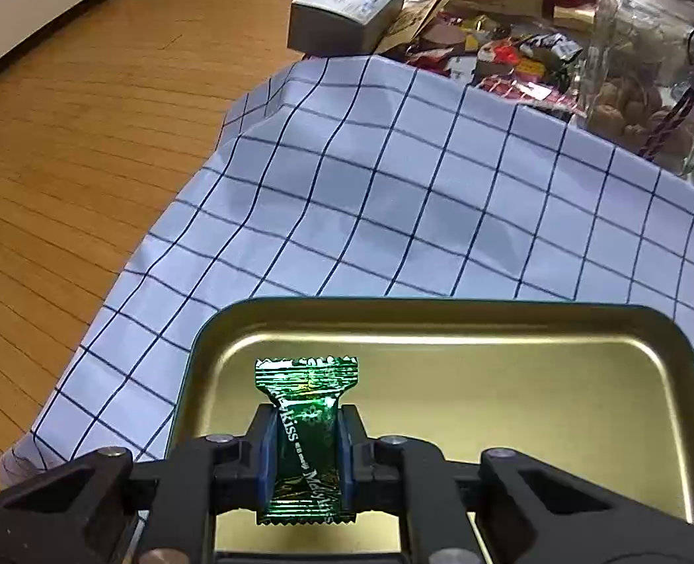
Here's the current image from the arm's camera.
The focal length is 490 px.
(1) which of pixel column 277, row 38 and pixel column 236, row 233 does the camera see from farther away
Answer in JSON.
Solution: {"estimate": "pixel column 277, row 38"}
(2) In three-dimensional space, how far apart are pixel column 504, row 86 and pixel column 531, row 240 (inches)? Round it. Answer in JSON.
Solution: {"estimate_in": 6}
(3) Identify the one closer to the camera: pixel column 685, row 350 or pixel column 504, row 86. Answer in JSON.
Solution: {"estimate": "pixel column 685, row 350"}
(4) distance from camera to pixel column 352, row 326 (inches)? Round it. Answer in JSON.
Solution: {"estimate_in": 12}
